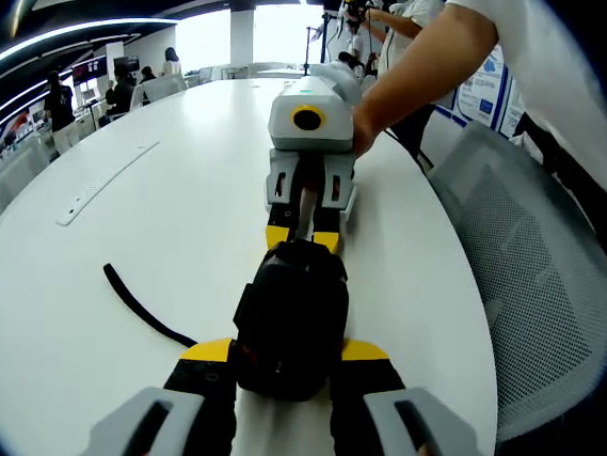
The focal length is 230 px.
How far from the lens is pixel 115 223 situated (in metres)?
0.218

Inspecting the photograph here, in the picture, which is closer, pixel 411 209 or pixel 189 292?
pixel 189 292

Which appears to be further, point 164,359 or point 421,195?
point 421,195

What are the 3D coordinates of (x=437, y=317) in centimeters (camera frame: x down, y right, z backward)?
(8.1, 12.6, -16.9)

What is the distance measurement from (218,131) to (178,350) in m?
0.465

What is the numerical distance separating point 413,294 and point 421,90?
0.277 m

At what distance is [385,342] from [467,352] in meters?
0.090

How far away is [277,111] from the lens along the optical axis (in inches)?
6.45

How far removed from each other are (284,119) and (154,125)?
625 millimetres

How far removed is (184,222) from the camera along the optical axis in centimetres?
23.1

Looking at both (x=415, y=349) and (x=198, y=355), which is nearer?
(x=198, y=355)

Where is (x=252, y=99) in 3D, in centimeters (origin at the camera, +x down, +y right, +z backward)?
(-50.6, -19.5, -76.7)

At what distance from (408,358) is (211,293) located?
0.170 meters

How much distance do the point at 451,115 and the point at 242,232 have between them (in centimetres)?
236.3

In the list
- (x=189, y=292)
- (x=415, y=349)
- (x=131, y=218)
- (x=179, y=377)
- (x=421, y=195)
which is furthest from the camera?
(x=421, y=195)

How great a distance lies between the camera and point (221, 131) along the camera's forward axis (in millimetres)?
455

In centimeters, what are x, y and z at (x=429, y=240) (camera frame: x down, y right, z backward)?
(1.4, 15.4, -24.5)

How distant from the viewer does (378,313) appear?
172 millimetres

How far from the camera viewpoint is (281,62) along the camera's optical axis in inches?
163.73

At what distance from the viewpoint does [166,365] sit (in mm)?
119

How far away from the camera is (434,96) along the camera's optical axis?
25.4cm

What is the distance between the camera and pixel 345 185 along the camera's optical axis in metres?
0.207

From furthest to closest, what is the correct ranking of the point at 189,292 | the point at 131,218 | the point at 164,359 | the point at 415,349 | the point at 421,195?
1. the point at 421,195
2. the point at 131,218
3. the point at 189,292
4. the point at 415,349
5. the point at 164,359
